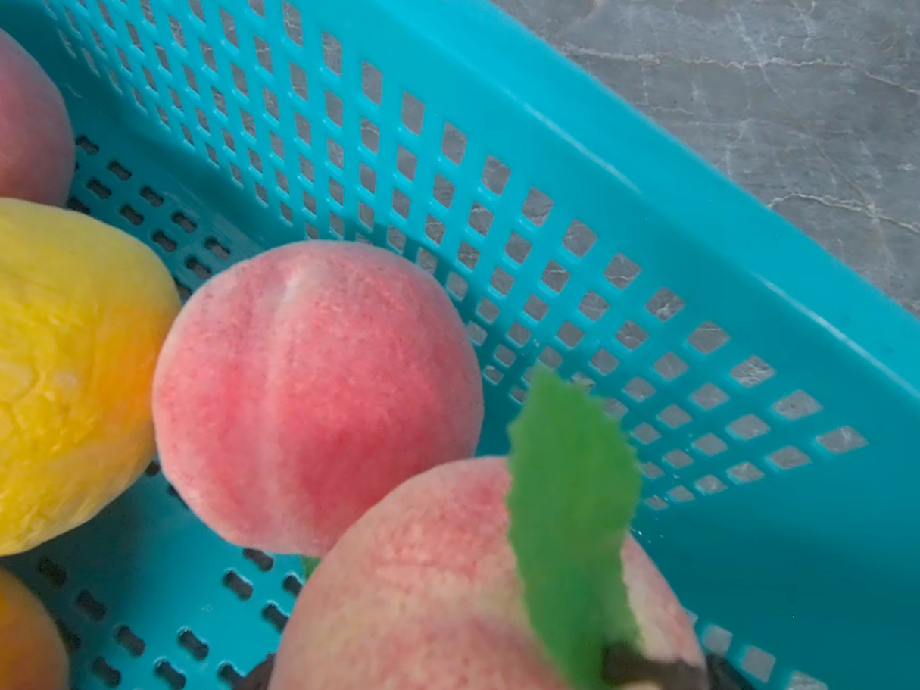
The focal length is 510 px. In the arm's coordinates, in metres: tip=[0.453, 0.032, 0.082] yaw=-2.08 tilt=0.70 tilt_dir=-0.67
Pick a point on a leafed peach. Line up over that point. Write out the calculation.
Leafed peach: at (450, 635)
Spot straight below the gripper: (495, 630)
Error right in the image ≈ -0.011 m
Error up in the image ≈ 0.009 m
Image right, in the arm's axes = (cos(yaw), sin(yaw)) = (cos(-2.08), sin(-2.08)) = (-0.487, -0.873)
Image up, in the arm's axes = (-sin(yaw), cos(yaw)) = (0.873, -0.487)
Move = error right × image right + error up × image up = -0.011 × (-0.487, -0.873) + 0.009 × (0.873, -0.487) = (0.013, 0.005) m
New position = tip + move = (0.453, 0.032) + (0.013, 0.005) = (0.466, 0.037) m
Distance to move = √(0.013² + 0.005²) = 0.014 m
Lined up to begin with (within 0.02 m)? 0.014 < 0.02, so yes
